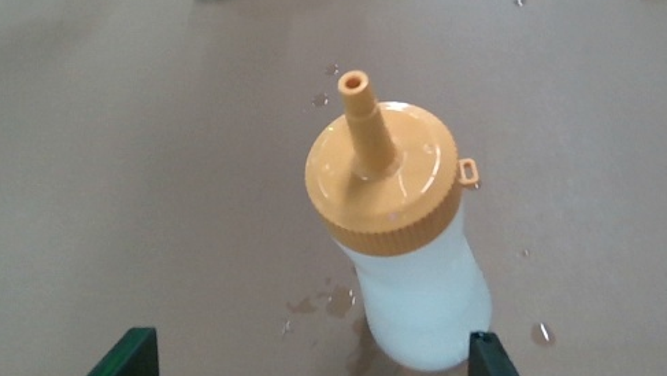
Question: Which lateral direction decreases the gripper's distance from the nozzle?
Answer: right

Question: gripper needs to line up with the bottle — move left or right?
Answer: right

